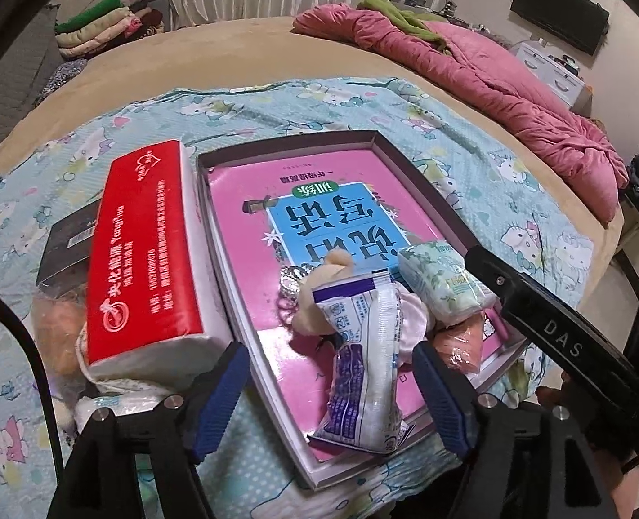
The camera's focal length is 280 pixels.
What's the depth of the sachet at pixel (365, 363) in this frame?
13.6 centimetres
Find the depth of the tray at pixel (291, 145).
30.1 centimetres
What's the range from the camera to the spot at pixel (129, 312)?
10.9 centimetres
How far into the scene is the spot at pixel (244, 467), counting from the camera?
13.9 centimetres
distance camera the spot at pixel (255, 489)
12.9 centimetres
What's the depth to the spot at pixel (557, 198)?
38.5 centimetres
